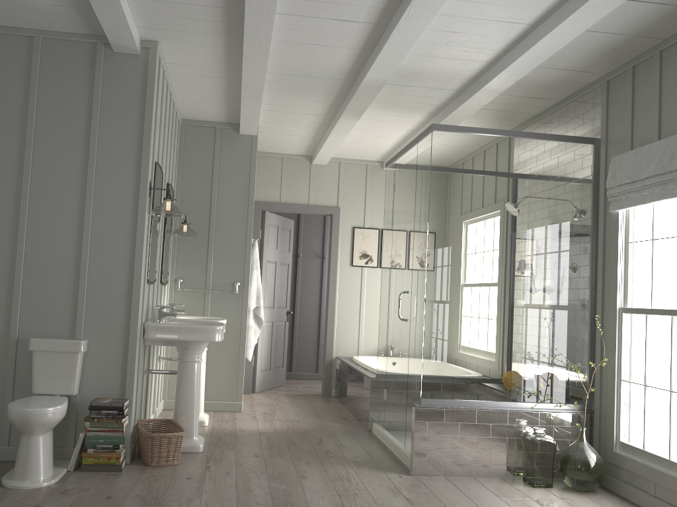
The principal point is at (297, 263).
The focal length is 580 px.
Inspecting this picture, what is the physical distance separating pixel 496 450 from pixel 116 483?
7.95ft

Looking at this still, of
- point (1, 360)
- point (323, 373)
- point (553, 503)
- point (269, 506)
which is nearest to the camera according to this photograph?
point (269, 506)

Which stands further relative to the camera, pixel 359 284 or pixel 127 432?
pixel 359 284

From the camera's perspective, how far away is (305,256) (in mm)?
8085

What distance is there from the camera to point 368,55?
3943 mm

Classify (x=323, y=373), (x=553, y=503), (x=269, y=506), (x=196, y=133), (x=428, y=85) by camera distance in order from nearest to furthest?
(x=269, y=506), (x=553, y=503), (x=428, y=85), (x=196, y=133), (x=323, y=373)

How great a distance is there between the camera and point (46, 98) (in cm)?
381

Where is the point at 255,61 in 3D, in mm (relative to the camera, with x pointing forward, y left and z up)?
(3898, 279, 1347)

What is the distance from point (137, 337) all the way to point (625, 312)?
10.3ft

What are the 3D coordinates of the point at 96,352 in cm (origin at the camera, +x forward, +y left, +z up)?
(376, 129, -58)

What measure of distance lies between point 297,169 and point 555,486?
429 centimetres

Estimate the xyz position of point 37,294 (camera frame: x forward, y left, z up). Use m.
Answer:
(3.74, 1.67, -0.20)

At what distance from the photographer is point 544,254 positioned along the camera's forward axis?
13.2ft

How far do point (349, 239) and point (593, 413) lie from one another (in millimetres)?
3434

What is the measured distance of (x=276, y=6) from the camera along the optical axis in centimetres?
314

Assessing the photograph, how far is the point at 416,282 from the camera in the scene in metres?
4.14

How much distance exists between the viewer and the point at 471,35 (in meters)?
3.57

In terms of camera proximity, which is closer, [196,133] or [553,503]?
[553,503]

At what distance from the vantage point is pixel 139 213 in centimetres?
383

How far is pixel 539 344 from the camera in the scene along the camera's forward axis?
13.1 feet

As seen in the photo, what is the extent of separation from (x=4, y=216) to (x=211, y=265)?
217 cm

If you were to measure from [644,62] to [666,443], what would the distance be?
2322 mm

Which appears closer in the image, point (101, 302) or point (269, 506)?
point (269, 506)
